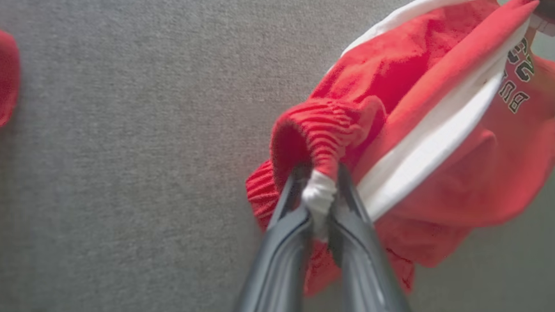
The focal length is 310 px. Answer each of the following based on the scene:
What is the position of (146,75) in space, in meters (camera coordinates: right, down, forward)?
(-0.051, -0.032, 0.129)

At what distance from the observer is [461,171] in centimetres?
15.2

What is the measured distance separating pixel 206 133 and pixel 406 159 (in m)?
0.082

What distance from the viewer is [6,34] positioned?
0.109m

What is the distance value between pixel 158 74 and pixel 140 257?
7.0 centimetres

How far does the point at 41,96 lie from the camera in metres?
0.114

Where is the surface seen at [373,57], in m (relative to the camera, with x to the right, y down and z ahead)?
(0.050, -0.052, 0.158)

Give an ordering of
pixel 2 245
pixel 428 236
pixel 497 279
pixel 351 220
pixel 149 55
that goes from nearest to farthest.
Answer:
pixel 351 220, pixel 2 245, pixel 149 55, pixel 428 236, pixel 497 279

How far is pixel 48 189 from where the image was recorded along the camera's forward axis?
0.110 meters

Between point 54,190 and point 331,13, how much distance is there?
15.8 centimetres

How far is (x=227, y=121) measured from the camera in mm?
140

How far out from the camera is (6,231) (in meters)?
0.105

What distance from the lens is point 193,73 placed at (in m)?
0.138

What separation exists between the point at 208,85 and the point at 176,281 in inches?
3.13

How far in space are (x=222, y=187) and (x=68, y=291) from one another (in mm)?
60

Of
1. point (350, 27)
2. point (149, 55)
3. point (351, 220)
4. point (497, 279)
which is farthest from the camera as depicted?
point (497, 279)

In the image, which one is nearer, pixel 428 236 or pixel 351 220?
pixel 351 220

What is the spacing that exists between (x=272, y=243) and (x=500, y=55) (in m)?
0.168

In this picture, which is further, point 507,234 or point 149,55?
point 507,234

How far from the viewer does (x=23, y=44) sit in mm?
114

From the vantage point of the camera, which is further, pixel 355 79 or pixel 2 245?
pixel 355 79

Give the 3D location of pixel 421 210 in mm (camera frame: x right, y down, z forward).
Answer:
(68, 26, 141)

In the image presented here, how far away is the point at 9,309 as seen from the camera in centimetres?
10.2
